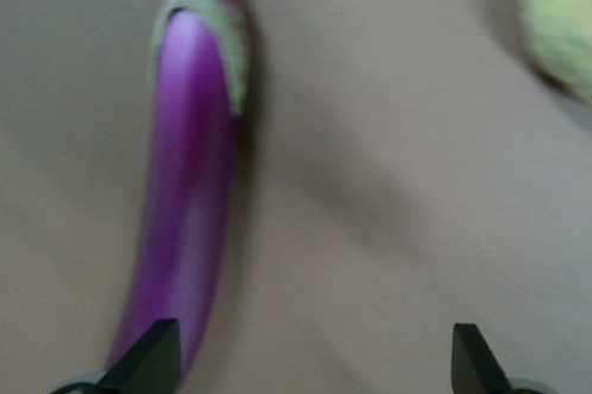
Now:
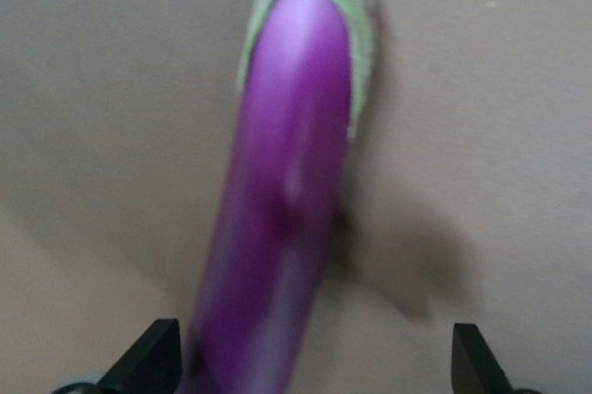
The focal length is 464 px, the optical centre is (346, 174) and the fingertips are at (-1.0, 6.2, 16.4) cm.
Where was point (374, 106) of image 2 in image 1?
[261, 91]
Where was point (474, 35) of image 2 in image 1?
[325, 32]
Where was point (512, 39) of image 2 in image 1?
[353, 34]
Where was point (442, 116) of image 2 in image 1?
[310, 93]
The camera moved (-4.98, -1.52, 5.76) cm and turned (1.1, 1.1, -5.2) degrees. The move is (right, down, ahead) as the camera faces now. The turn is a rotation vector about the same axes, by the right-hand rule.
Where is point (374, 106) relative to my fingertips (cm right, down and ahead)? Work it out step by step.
Match in image 1: (261, 91)
Lens distortion: small
With the camera's turn undone = (261, 91) rotated by (-1.1, -1.1, 5.2) degrees = (260, 92)
Shift in x = 260 − 374 = -114 px
Pixels from centre = 260 − 346 = -86 px
Depth = (focal length × move right − pixels from centre × move ahead) / shift = (464 × (-4.98) − (-86) × 5.76) / (-114) = (-2310.72 − (-495.36)) / (-114) = -1815.36 / (-114) = 15.9 cm
Right of the camera = (x − centre x) × depth / focal length = (374 − 346) × 15.9 / 464 = 1.0 cm
Down from the camera = (y − centre y) × depth / focal length = (106 − 174) × 15.9 / 464 = -2.3 cm
Offset = (right, down, depth) − fingertips = (1.0, -2.3, 15.9) − (-1.0, 6.2, 16.4) = (2.0, -8.5, -0.5) cm
Would closing now pinch that exact spot? no
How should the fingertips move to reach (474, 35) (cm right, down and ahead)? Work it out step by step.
Match in image 1: (325, 32)
Lens distortion: small
With the camera's turn undone = (325, 32) rotated by (-1.1, -1.1, 5.2) degrees = (329, 40)
Shift in x = 329 − 474 = -145 px
Pixels from centre = 329 − 346 = -17 px
Depth = (focal length × move right − pixels from centre × move ahead) / shift = (464 × (-4.98) − (-17) × 5.76) / (-145) = (-2310.72 − (-97.92)) / (-145) = -2212.8 / (-145) = 15.3 cm
Right of the camera = (x − centre x) × depth / focal length = (474 − 346) × 15.3 / 464 = 4.2 cm
Down from the camera = (y − centre y) × depth / focal length = (35 − 174) × 15.3 / 464 = -4.6 cm
Offset = (right, down, depth) − fingertips = (4.2, -4.6, 15.3) − (-1.0, 6.2, 16.4) = (5.2, -10.8, -1.1) cm
Would closing now pinch that exact spot? no
